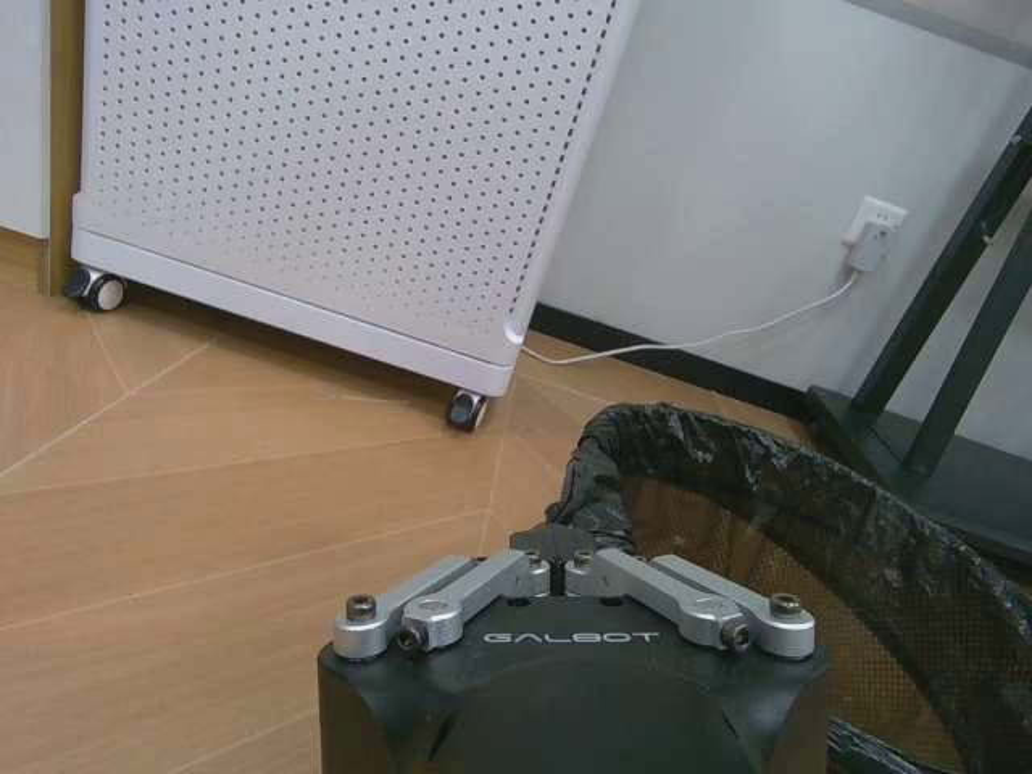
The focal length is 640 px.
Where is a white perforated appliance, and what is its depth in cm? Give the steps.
Location: (342, 173)
Edges: (82, 182), (563, 213)
Size in the image = √((563 − 82)² + (213 − 182)²) = 482 px
Real size ≈ 56.2 cm
Distance = focal length × real size ÷ size in the image = 640 × 56.2 ÷ 482 = 74.6 cm
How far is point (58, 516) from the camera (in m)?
0.498
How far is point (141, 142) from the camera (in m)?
0.711
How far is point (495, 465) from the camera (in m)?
0.778
